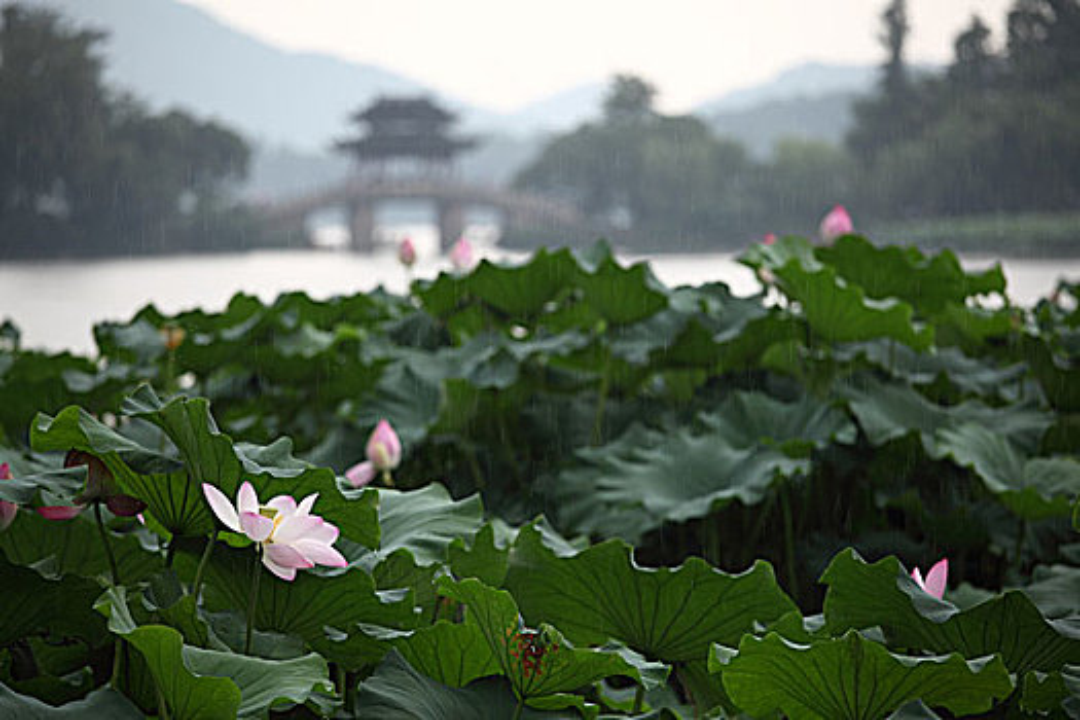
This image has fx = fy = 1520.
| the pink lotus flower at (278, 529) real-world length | 21 cm |
